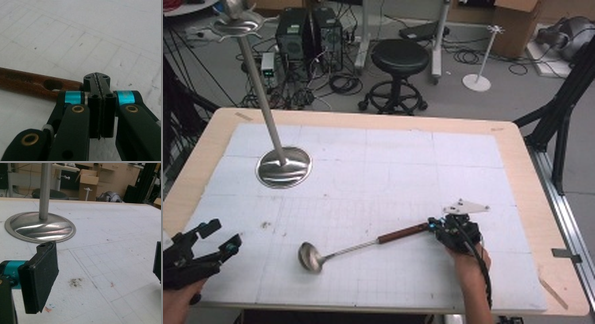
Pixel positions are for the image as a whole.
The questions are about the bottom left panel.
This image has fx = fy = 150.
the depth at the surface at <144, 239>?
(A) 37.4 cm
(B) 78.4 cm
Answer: A
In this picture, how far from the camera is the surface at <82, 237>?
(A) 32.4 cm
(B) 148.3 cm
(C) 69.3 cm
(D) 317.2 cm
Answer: A
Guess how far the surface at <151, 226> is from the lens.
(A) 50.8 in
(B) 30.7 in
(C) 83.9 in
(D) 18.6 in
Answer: D
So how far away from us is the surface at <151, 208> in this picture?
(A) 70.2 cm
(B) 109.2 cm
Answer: A
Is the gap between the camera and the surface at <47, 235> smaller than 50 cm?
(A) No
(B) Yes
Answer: B
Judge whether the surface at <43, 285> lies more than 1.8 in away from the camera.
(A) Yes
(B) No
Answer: A
